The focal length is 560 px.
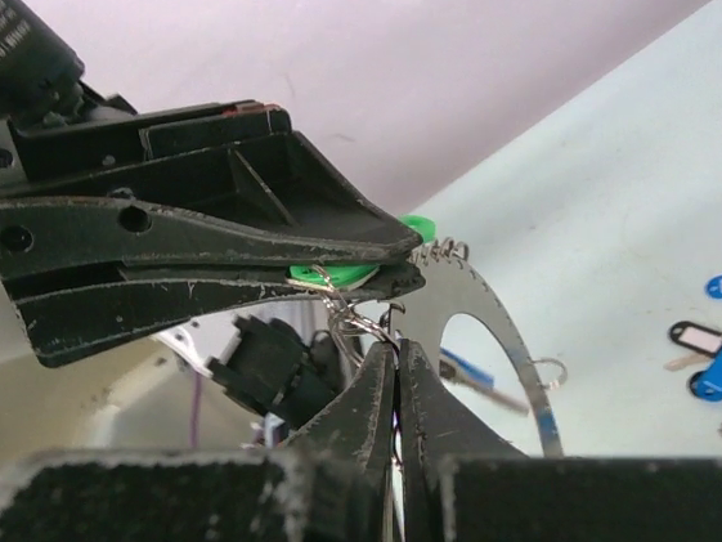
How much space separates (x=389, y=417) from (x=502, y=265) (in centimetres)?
52.5

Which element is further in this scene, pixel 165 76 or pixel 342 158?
pixel 342 158

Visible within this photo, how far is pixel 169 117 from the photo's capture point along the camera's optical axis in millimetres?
191

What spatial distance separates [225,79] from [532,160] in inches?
15.44

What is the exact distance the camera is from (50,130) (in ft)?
0.597

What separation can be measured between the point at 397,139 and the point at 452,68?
11.9 cm

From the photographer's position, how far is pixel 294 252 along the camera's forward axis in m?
0.153

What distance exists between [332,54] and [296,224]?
59.8 centimetres

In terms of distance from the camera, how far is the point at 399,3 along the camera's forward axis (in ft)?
2.214

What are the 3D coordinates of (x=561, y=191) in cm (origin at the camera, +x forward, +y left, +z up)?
(60.8, -22.5, 8.9)

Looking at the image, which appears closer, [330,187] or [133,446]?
[330,187]

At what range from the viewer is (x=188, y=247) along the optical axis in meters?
0.161

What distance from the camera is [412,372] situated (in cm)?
11.1

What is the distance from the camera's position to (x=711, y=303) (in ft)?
1.382

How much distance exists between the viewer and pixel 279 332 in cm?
55.2

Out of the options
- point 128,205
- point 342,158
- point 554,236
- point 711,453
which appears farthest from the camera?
point 342,158

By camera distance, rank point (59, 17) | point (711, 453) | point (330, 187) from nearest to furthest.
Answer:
1. point (330, 187)
2. point (711, 453)
3. point (59, 17)

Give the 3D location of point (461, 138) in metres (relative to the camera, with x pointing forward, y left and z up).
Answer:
(0.790, -0.145, 0.190)

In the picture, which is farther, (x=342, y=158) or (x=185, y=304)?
(x=342, y=158)

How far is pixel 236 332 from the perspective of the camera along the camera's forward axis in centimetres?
54.5

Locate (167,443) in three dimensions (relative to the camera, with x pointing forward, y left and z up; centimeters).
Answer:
(80.6, 27.6, -24.8)

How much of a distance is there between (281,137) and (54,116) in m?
0.098
